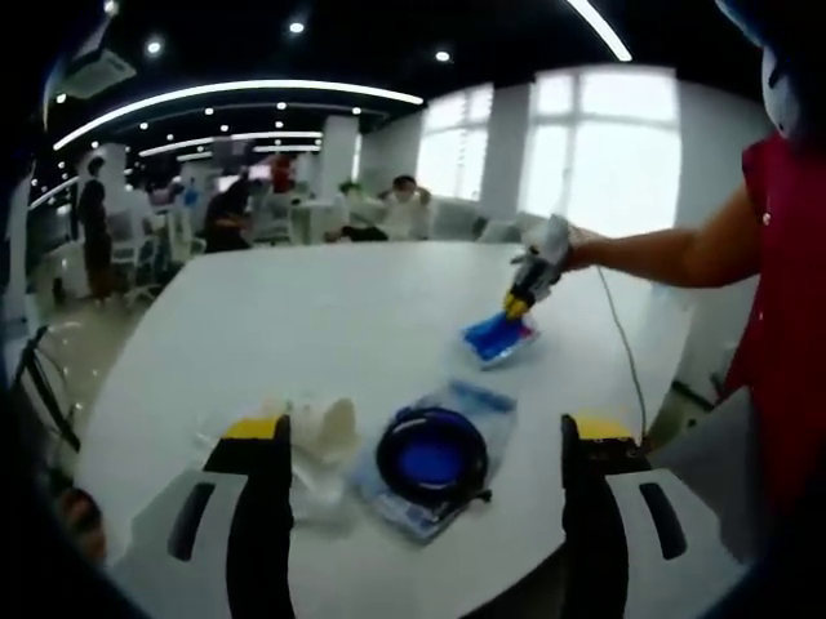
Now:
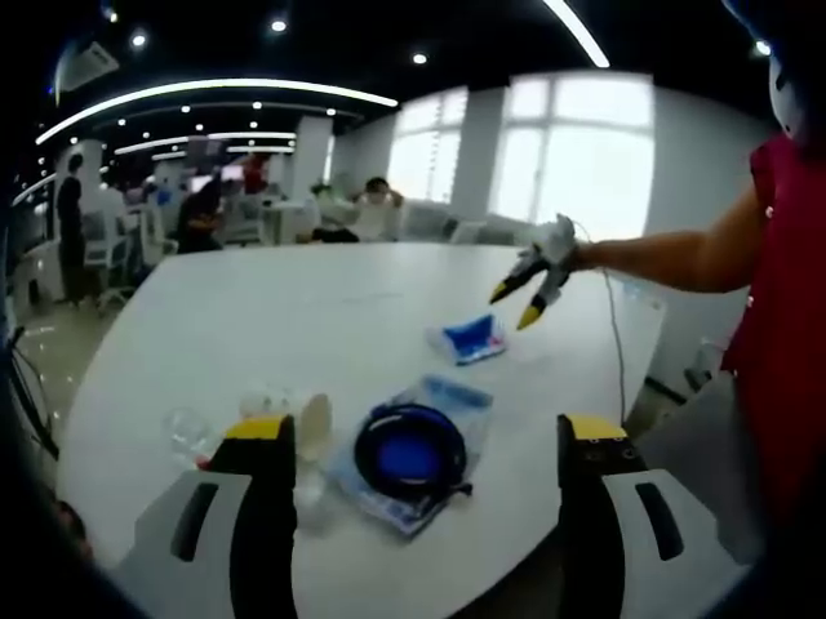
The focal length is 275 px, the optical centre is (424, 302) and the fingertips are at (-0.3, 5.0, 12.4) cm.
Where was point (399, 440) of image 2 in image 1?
[421, 444]
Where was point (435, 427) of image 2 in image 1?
[458, 431]
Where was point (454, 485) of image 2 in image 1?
[474, 491]
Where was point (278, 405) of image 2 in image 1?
[300, 408]
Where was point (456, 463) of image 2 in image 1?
[478, 469]
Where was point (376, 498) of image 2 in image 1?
[396, 502]
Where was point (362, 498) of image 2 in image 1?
[381, 502]
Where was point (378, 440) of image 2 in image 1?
[401, 444]
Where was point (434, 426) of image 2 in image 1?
[456, 430]
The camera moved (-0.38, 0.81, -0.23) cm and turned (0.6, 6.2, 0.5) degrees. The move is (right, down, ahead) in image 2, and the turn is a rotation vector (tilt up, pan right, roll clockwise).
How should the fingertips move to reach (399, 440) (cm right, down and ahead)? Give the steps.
In image 1: (421, 444)
Lens distortion: small
Without the rotation = (421, 444) rotated by (-0.6, -6.2, -0.5) degrees = (392, 449)
Parallax in y = 449 - 440 = 9 px, too small to triangulate
Depth ~ 26.2 cm
Right of the camera ~ -2.6 cm
Down from the camera ~ 14.5 cm
From the fingertips = (right, down, depth) - fingertips = (-2.6, 14.5, 26.2) - (-0.3, 5.0, 12.4) = (-2.3, 9.5, 13.8) cm
If I closed now, would that point be between the fingertips? no
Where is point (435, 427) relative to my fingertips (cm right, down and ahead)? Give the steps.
In image 1: (458, 431)
Lens distortion: small
Without the rotation = (458, 431) rotated by (-0.6, -6.2, -0.5) degrees = (429, 433)
Parallax in x = 429 - 435 = -6 px, too small to triangulate
Depth ~ 27.7 cm
Right of the camera ~ 1.2 cm
Down from the camera ~ 13.6 cm
From the fingertips = (right, down, depth) - fingertips = (1.2, 13.6, 27.7) - (-0.3, 5.0, 12.4) = (1.5, 8.6, 15.3) cm
If I closed now, would that point be between the fingertips? no
